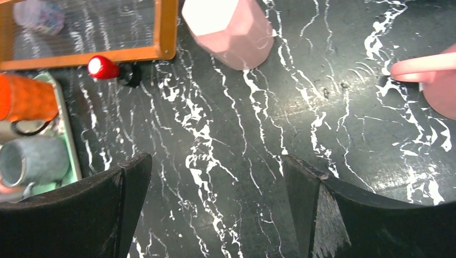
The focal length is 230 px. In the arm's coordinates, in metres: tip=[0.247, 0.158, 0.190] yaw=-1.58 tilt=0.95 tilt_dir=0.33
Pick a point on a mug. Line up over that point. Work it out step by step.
Mug: at (34, 156)
Going straight down, the gripper lands at: (278, 144)
Offset right in the image ≈ -0.408 m
Offset up in the image ≈ -0.023 m
Image right, in the arm's axes = (cos(yaw), sin(yaw)) = (cos(-1.58), sin(-1.58)) = (-0.009, -1.000)
Image up, in the arm's axes = (-sin(yaw), cos(yaw)) = (1.000, -0.009)
Move = offset right × image right + offset up × image up = -0.408 × (-0.009, -1.000) + (-0.023) × (1.000, -0.009) = (-0.019, 0.408) m
Goal = tip + move = (0.247, 0.158) + (-0.019, 0.408) = (0.228, 0.566) m
Length of the move = √((-0.019)² + 0.408²) = 0.408 m
Lined up to begin with (within 0.02 m)? 0.408 ≥ 0.02, so no
